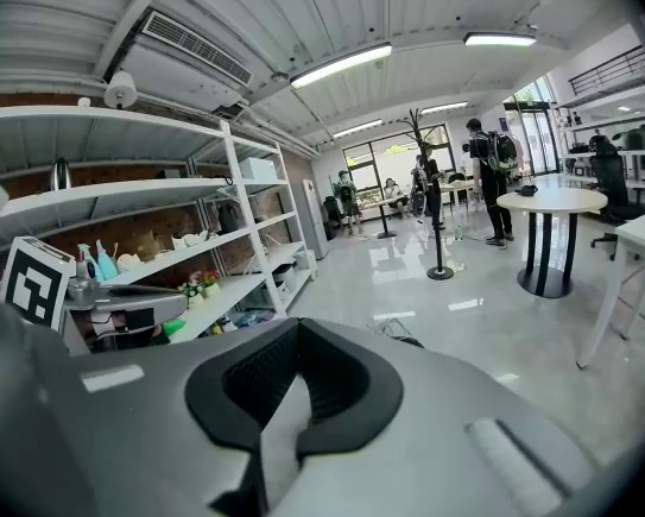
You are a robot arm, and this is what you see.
From the camera's point of view, is the surface at x=198, y=109 more than 56 cm away? Answer yes or no. -> Yes
What distance is the surface at x=266, y=83 from the camera at (centimetres)? -> 171 cm
Please give distance of the surface at x=326, y=191 from the surface at x=374, y=238. Use centimetres. -> 265 cm
Does the surface at x=326, y=73 or the surface at x=238, y=90 sit farther from the camera? -> The surface at x=238, y=90
What's the range from the camera to the surface at x=274, y=263 (centimetres)? -> 169 cm
is the surface at x=374, y=238 more distant from the lens than the surface at x=326, y=191
Answer yes or no. -> No
